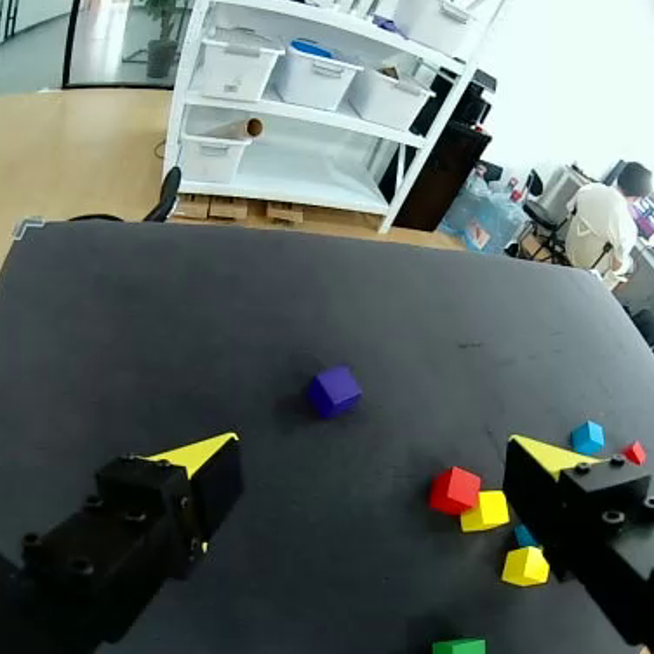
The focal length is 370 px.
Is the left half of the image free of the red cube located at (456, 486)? yes
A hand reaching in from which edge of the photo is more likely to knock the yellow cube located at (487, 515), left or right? right
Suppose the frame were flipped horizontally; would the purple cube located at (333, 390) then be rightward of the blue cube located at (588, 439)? yes
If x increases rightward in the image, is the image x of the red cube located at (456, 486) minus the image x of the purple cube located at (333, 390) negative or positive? positive
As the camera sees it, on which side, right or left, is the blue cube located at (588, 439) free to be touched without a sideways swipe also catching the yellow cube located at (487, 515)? right
